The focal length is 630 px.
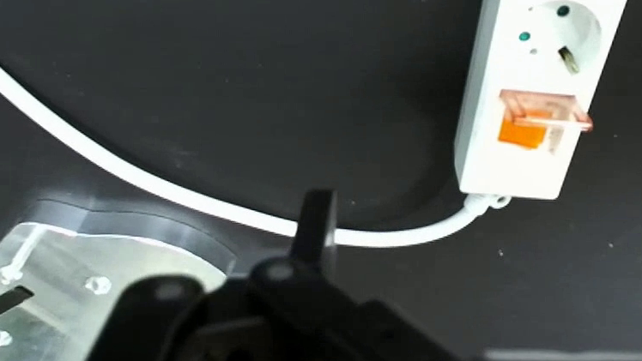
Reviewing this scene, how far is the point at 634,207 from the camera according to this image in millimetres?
346

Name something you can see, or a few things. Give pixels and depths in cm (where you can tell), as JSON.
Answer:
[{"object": "orange switch", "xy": [521, 133], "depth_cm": 27.2}, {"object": "white cord", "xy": [133, 173]}, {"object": "clear plate", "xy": [45, 315]}]

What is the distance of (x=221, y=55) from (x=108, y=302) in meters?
0.192

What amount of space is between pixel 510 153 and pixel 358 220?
119mm

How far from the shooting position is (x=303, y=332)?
0.099 meters

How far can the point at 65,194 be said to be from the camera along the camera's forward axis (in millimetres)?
385

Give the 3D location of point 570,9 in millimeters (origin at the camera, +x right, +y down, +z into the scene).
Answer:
(97, -67, 235)

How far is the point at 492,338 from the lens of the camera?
436 mm

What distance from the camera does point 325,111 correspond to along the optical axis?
12.80 inches

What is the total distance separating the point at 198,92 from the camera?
327 mm

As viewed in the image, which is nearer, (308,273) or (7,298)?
(308,273)

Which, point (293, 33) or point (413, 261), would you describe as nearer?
point (293, 33)

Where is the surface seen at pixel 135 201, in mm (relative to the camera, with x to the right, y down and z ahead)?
(-108, 12, 383)

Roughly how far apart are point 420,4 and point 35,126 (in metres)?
0.216

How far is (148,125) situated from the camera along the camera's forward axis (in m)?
0.345

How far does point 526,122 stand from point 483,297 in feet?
0.622

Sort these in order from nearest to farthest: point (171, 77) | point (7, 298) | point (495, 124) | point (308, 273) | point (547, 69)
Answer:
point (308, 273), point (547, 69), point (495, 124), point (171, 77), point (7, 298)

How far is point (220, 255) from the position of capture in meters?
0.395
